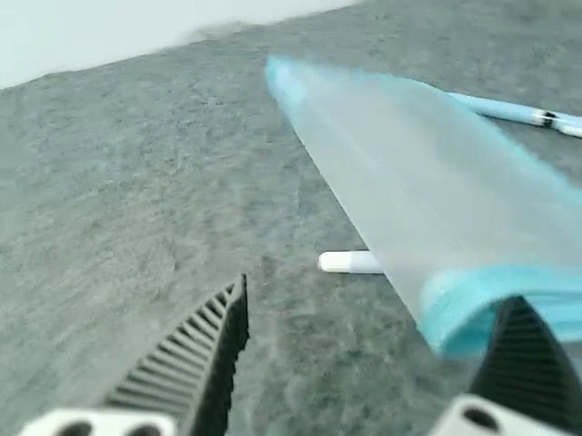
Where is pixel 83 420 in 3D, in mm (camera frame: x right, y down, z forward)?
(-35, 34, 70)

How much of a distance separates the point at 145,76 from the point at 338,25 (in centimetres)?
15.8

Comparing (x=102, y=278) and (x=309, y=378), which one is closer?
(x=309, y=378)

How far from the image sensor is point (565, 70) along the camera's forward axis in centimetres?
26.8

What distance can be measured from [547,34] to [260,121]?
21.4 cm

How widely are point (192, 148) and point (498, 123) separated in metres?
0.19

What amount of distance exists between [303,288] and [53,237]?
15.0 cm

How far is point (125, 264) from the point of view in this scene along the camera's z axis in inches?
8.76

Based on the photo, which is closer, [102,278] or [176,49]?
[102,278]

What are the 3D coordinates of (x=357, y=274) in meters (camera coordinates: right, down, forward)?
(0.034, 0.027, 0.205)

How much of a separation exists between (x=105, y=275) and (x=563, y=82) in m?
0.30

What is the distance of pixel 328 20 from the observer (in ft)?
1.11

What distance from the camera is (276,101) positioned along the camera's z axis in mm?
285

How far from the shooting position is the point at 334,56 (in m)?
0.31

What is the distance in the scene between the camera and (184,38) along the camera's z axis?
13.50 inches

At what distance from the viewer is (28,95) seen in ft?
1.05

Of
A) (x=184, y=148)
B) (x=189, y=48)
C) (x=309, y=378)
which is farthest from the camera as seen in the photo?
(x=189, y=48)

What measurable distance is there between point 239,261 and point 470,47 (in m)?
0.23

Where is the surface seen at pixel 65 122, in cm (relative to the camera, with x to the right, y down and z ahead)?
(-16.1, -7.0, 29.5)

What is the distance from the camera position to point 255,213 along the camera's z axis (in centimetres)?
23.2

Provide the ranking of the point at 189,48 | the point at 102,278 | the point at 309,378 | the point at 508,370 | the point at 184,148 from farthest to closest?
the point at 189,48, the point at 184,148, the point at 102,278, the point at 309,378, the point at 508,370

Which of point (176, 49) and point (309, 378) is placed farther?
point (176, 49)

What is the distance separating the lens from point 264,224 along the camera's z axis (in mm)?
227
